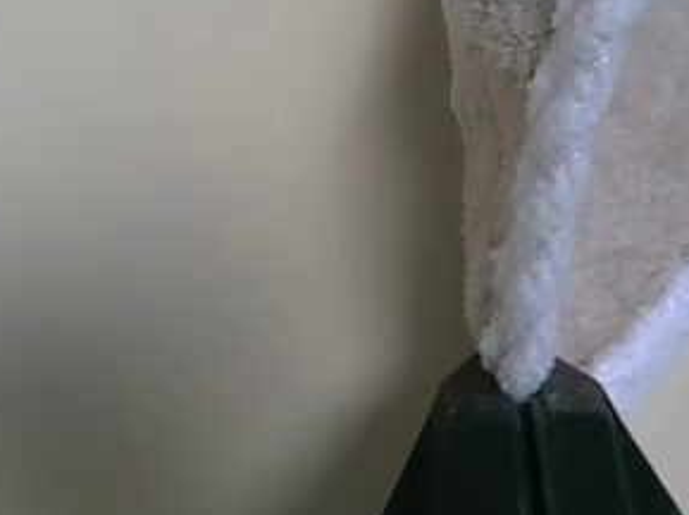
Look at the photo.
distance from camera to point (134, 227)?
A. 0.145 meters
B. 0.059 meters
C. 0.092 meters
-> A
how far apart point (394, 284) and point (146, 447)
A. 0.024 meters
B. 0.043 meters
-> B
Distance to point (251, 175) exceeds distance to point (599, 239) by how much?
A. 0.084 meters
B. 0.041 meters
C. 0.173 meters
D. 0.020 meters
-> D
Give me the range from the camera to point (301, 203).
A. 0.097 meters
B. 0.347 meters
C. 0.227 meters
D. 0.148 meters
-> D
Compute the depth of point (146, 447) in camera coordinates.
A. 0.270 meters
B. 1.149 meters
C. 0.557 meters
D. 0.131 meters
-> D
Estimate depth: point (72, 363).
A. 0.069 meters
B. 0.018 meters
C. 0.035 meters
D. 0.136 meters
-> D
